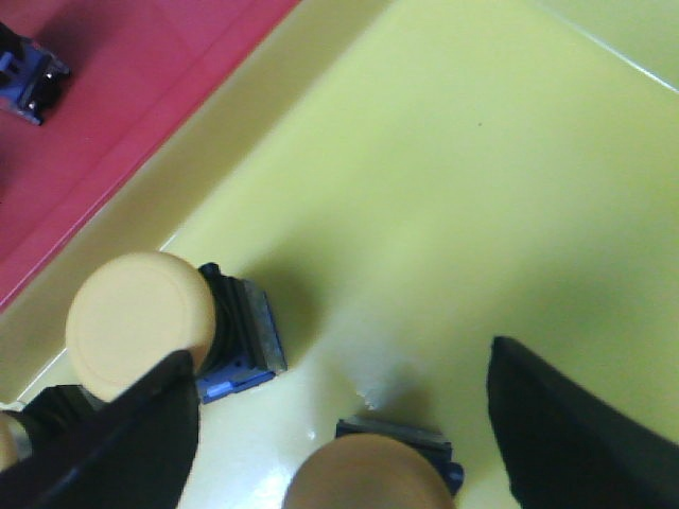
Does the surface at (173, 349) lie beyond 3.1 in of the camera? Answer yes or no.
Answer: yes
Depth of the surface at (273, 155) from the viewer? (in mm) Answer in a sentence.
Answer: In camera coordinates, the surface at (273, 155) has a depth of 213 mm.
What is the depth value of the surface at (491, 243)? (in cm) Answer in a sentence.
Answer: The surface at (491, 243) appears at a camera distance of 18.9 cm.
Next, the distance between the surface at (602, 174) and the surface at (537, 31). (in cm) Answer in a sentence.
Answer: Taking depth into account, the surface at (602, 174) and the surface at (537, 31) are 6.4 cm apart.
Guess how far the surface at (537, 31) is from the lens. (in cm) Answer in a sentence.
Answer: The z-distance from the camera to the surface at (537, 31) is 20.6 cm.
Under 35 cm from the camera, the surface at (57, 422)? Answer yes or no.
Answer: yes
